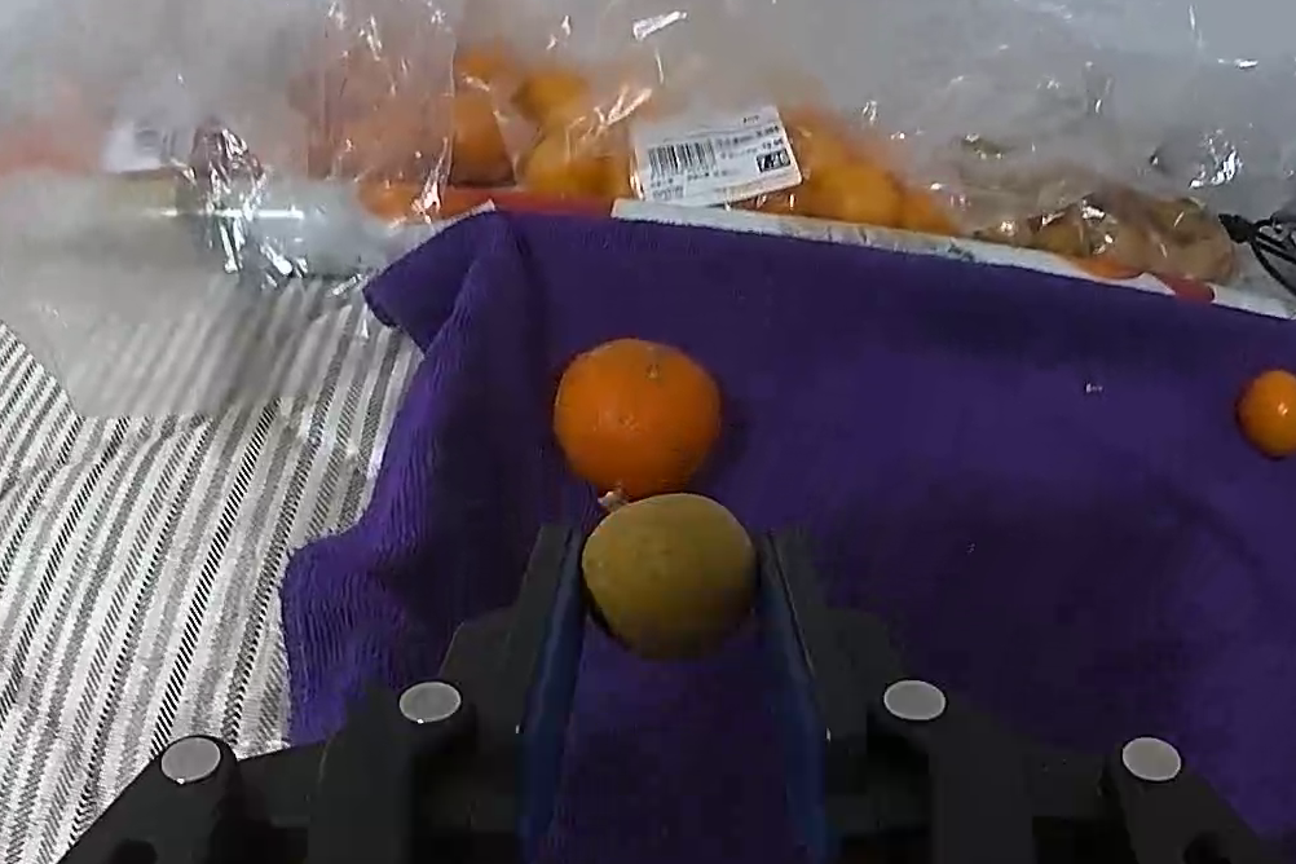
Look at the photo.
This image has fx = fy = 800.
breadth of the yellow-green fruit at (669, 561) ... 2.4 cm
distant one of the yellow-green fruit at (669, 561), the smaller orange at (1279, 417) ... the smaller orange
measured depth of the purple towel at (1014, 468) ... 21.6 cm
